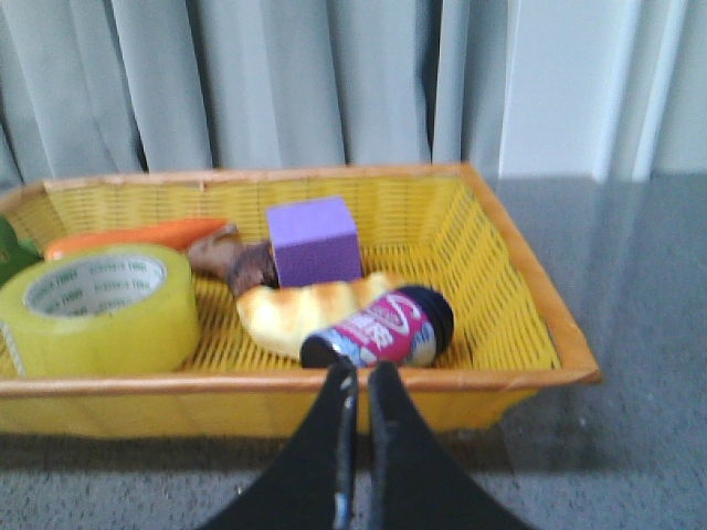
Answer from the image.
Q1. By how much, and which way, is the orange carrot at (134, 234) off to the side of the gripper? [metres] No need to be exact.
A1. left: 0.17

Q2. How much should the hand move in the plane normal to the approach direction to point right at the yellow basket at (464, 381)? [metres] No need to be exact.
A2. right: 0.04, down: 0.05

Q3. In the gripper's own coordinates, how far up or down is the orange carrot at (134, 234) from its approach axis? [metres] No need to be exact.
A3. down: 0.07

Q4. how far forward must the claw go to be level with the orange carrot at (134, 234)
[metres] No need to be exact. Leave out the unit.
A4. 0.31

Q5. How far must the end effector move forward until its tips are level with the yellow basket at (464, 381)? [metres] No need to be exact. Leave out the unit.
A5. 0.08

